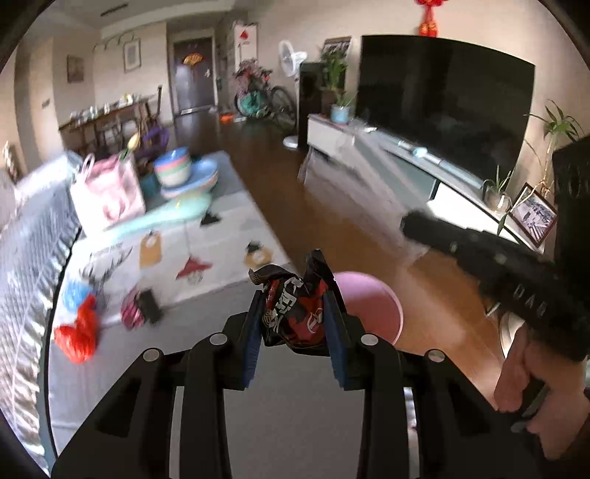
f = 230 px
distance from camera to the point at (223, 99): 4140 millimeters
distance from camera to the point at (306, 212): 1282 millimeters
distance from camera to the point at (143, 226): 496 millimeters
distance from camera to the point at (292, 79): 1851 millimeters
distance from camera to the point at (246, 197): 605 millimeters
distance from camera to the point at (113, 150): 2703 millimeters
